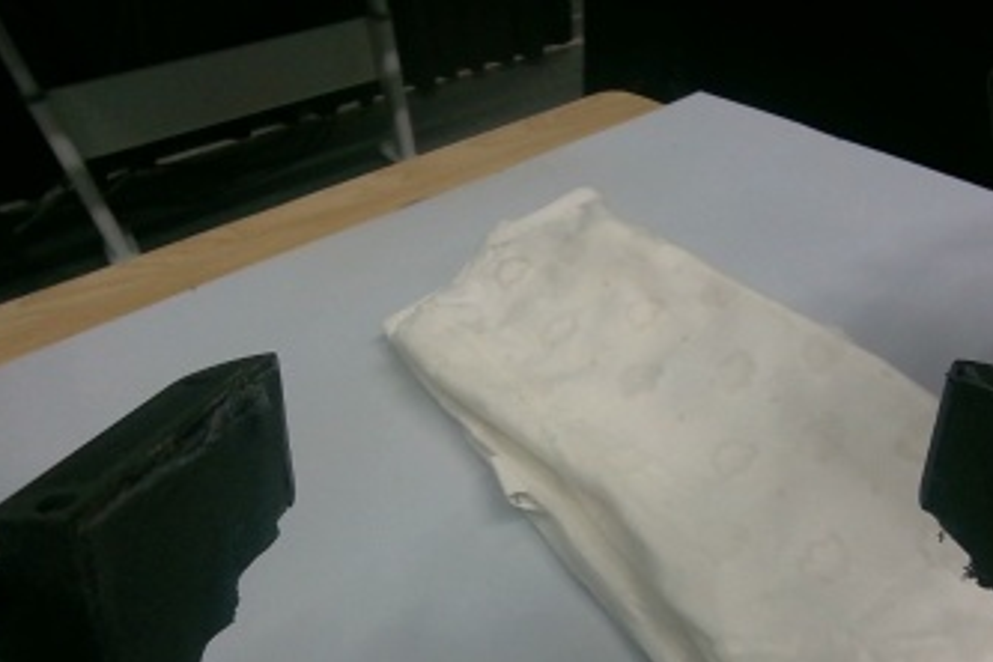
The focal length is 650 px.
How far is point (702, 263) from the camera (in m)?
0.271
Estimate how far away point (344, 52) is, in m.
1.597
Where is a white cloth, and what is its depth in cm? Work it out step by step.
Pixel: (702, 439)
Edge pixels: (603, 600), (884, 364)
Apparent span = √((884 − 603)² + (600 − 364)²) = 367 px
Actual span ≈ 12.8 cm
Depth = focal length × actual span ÷ apparent span = 650 × 12.8 ÷ 367 = 22.7 cm
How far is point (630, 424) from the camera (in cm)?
23.6
